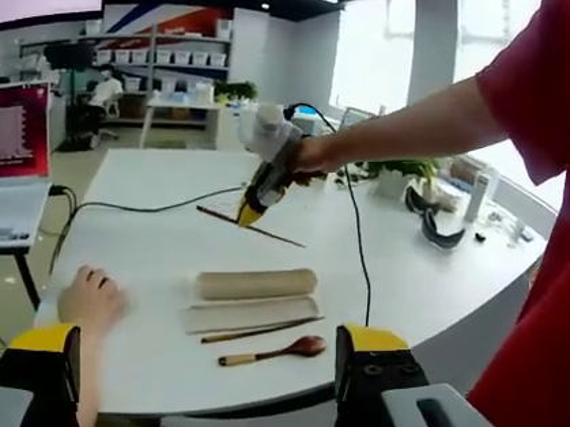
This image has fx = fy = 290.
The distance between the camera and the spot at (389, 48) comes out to 3.2 meters.
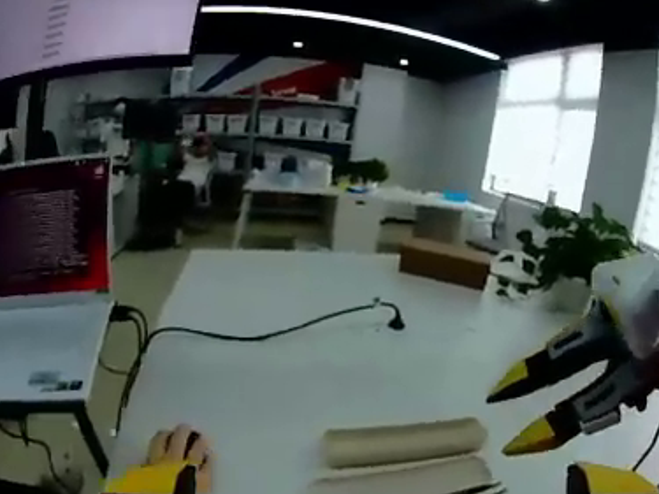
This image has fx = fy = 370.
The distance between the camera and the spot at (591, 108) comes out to 2.7 meters.
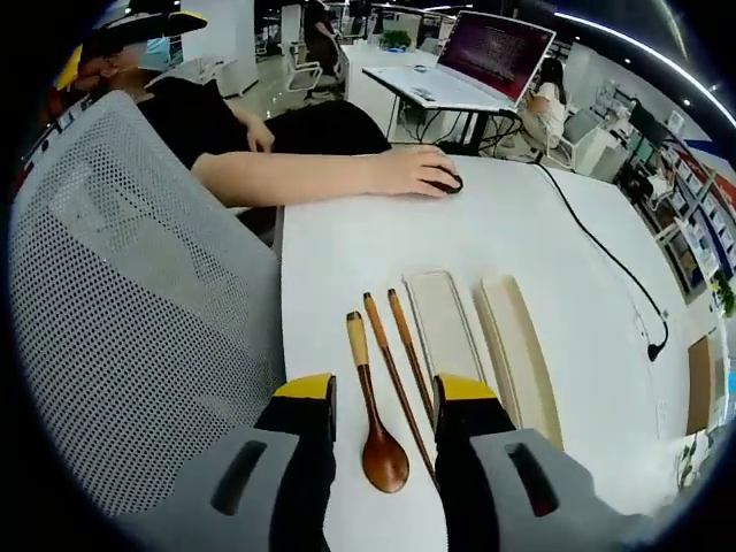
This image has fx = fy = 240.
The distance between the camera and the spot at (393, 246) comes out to 0.3 meters.
